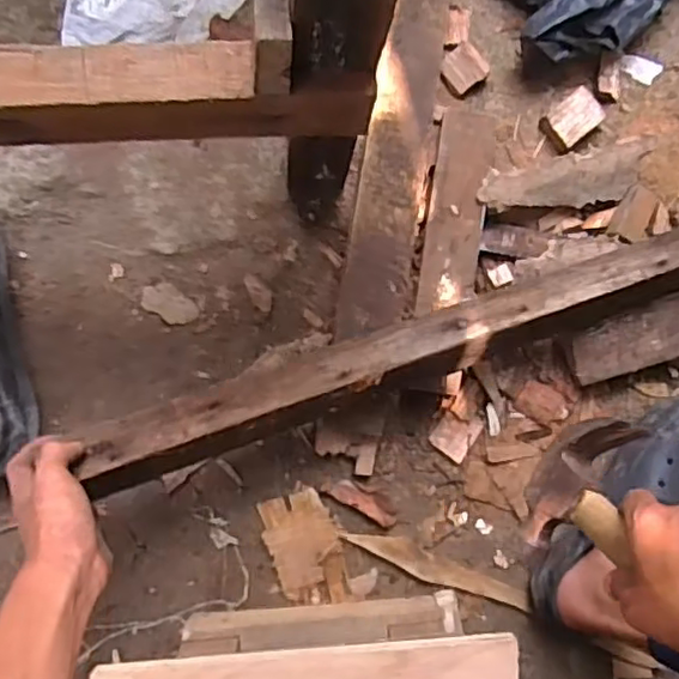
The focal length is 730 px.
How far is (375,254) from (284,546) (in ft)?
0.987

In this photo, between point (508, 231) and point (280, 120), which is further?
point (508, 231)

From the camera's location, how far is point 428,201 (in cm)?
73.8

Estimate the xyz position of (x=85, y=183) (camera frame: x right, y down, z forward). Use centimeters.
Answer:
(-24.1, -14.7, 73.2)

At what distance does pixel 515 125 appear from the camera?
770 millimetres

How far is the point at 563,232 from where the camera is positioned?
0.770m

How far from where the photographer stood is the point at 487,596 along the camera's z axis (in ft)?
2.374

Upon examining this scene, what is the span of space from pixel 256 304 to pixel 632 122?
442mm

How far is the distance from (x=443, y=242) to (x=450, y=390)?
15.0 centimetres

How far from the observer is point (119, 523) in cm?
71.4

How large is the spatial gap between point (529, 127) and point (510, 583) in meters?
0.474

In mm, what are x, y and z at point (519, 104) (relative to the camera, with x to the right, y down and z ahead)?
(190, -244, 774)

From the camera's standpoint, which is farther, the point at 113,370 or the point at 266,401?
the point at 113,370

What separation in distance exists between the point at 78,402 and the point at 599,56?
0.629 metres

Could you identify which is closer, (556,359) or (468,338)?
(468,338)

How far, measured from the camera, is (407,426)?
74.7 cm

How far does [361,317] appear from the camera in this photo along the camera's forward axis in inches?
27.75

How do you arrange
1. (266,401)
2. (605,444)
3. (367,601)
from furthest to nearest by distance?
(367,601) → (266,401) → (605,444)

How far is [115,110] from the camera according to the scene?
1.599 ft

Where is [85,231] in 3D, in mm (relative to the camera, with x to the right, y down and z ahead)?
(-243, -102, 734)

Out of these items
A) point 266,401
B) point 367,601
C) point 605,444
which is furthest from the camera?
point 367,601

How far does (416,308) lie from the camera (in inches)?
28.69

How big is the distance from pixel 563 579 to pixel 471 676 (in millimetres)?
242
